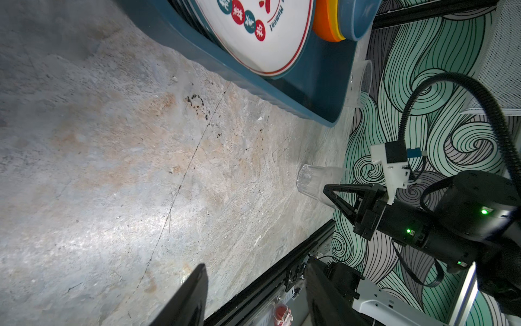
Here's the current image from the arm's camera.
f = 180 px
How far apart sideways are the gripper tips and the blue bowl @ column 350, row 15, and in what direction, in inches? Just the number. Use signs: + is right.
4.9
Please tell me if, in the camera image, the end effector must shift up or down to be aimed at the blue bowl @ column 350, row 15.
up
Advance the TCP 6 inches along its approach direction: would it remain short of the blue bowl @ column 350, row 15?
yes
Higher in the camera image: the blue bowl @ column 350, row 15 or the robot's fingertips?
the blue bowl @ column 350, row 15
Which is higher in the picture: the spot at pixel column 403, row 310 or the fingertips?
the fingertips
